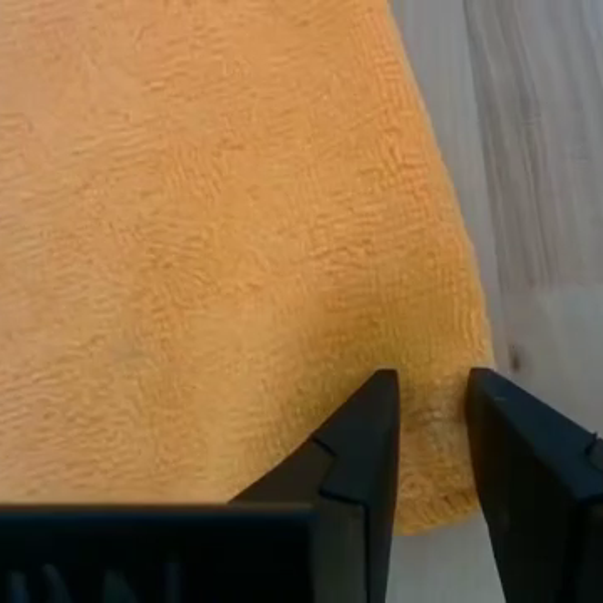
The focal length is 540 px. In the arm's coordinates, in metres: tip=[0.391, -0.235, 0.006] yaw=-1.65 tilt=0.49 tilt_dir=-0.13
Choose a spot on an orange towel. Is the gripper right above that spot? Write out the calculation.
Orange towel: pixel (123, 253)
Spot straight below the gripper: (428, 401)
Offset right in the picture ≈ -0.064 m
Offset up in the picture ≈ 0.030 m
Picture right, in the arm's axes = (cos(yaw), sin(yaw)) = (cos(-1.65), sin(-1.65)) = (-0.079, -0.997)
Picture up, in the arm's axes = (-sin(yaw), cos(yaw)) = (0.997, -0.079)
Move = offset right × picture right + offset up × picture up = -0.064 × (-0.079, -0.997) + 0.030 × (0.997, -0.079) = (0.035, 0.061) m
Target = tip + move = (0.391, -0.235) + (0.035, 0.061) = (0.426, -0.174) m
Length of the move = √(0.035² + 0.061²) = 0.070 m
Lined up (within 0.02 m)? 0.070 ≥ 0.02, so no
